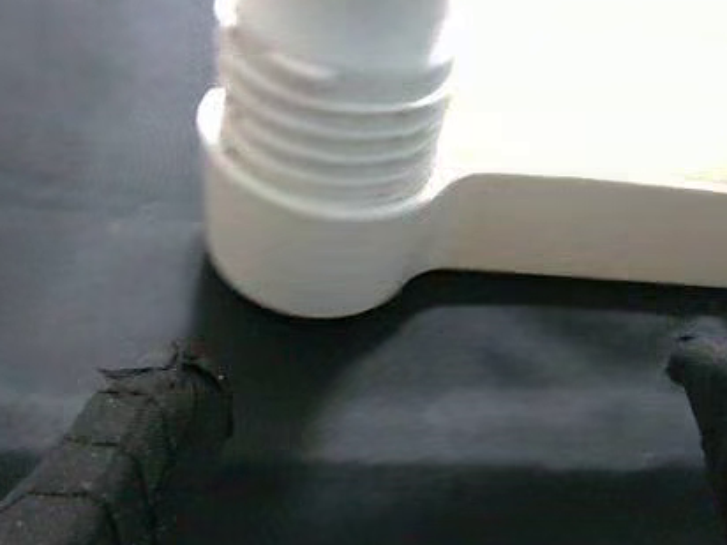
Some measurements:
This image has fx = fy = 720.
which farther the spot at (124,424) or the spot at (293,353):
The spot at (293,353)
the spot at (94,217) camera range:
16.9 cm
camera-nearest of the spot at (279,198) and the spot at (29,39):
The spot at (279,198)
